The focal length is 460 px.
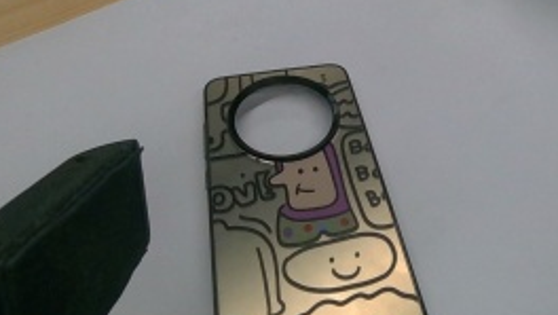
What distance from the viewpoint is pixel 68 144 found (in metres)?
0.246

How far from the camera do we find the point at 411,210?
0.210 meters

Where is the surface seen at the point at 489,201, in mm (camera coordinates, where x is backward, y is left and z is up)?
(-209, -99, -21)

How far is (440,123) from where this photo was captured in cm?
23.8

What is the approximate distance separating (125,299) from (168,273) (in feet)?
0.060

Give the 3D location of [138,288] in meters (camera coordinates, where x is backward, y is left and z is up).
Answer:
(-0.198, 0.057, -0.053)

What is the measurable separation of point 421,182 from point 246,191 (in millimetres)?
84

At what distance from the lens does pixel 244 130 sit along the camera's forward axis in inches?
9.63

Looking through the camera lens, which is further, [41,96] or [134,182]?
[41,96]

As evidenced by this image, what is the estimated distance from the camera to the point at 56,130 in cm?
25.2

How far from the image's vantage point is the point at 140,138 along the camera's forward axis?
24.5 cm

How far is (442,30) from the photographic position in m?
0.283

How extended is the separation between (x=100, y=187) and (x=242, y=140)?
0.153 m

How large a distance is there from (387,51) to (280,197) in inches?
4.90

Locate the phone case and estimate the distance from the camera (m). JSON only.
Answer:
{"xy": [313, 227], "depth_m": 0.196}

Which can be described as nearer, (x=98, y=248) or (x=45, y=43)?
(x=98, y=248)

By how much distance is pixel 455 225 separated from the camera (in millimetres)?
204

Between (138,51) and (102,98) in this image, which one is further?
(138,51)
